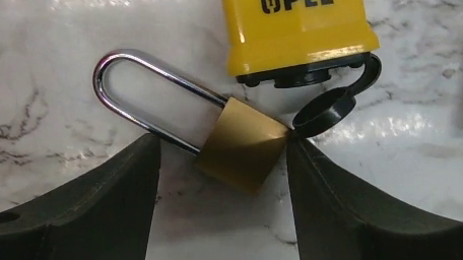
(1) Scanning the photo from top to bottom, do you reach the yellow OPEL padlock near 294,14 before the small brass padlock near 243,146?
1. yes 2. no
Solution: 1
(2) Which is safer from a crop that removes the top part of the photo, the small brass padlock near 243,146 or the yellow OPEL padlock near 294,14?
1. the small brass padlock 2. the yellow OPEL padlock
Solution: 1
